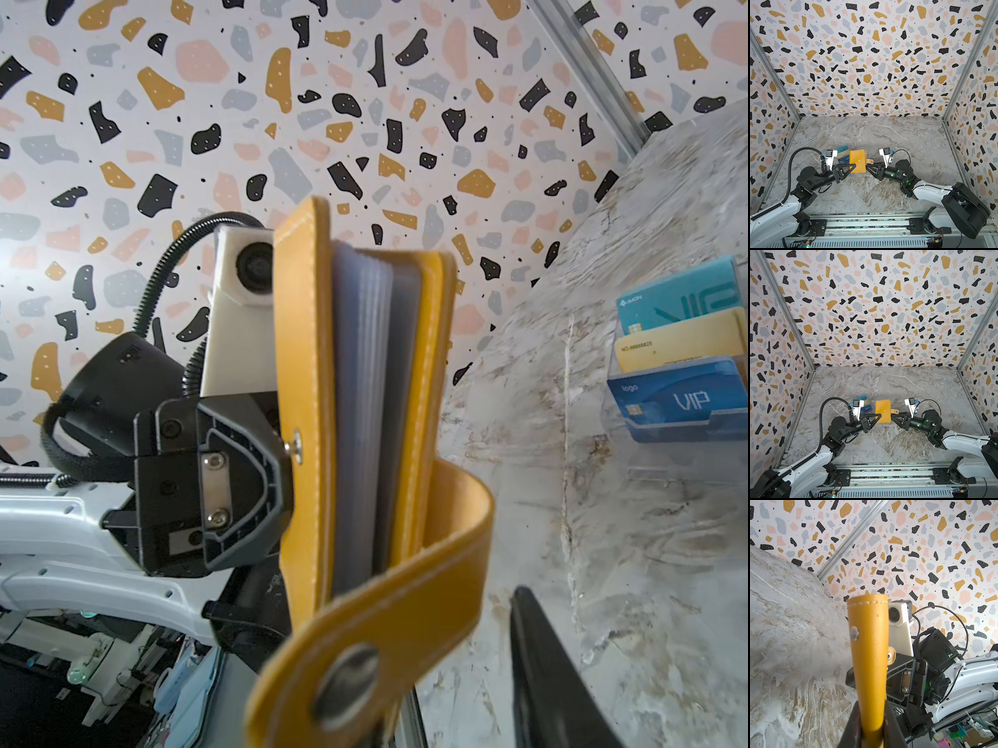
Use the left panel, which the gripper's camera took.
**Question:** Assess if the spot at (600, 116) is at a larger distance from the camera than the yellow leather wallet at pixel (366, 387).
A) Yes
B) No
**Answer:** A)

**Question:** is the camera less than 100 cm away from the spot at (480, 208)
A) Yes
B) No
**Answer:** A)

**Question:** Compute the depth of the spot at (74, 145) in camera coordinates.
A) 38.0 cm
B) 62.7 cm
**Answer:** B)

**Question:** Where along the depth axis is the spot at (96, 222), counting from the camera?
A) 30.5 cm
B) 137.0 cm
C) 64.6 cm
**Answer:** C)

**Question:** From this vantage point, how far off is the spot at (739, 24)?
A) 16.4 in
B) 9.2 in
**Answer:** A)

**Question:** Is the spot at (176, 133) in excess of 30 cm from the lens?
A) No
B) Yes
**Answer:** B)

